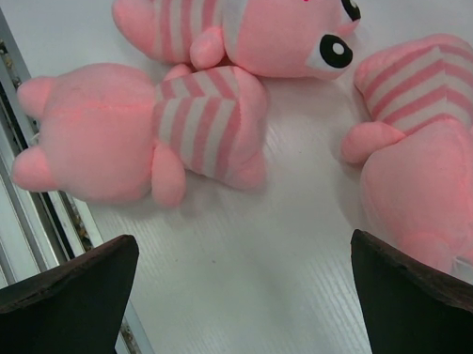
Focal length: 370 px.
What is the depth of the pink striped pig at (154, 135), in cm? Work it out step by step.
Actual size ≈ 16.1 cm
Opposite edges: (39, 132), (260, 138)
Size in pixels = √((260 - 39)² + (138 - 132)²) = 221 px
Distance from the camera = focal length · actual size / size in pixels = 370 · 16.1 / 221 = 27.0 cm
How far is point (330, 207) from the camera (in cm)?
32.1
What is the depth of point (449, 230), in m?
0.242
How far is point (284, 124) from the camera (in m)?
0.339
